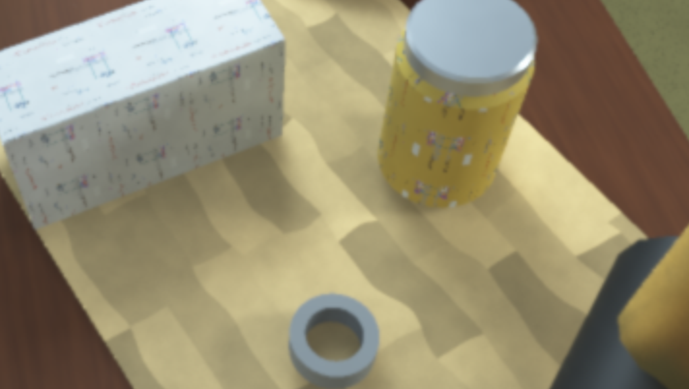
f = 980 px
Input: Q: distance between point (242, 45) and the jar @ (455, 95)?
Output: 4.8 in
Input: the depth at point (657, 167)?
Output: 25.4 in
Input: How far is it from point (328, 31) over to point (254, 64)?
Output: 5.4 in
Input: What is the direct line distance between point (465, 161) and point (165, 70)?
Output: 6.9 in
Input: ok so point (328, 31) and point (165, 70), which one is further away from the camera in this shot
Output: point (328, 31)
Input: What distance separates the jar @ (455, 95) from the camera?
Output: 20.6 in
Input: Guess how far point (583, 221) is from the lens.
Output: 24.3 in
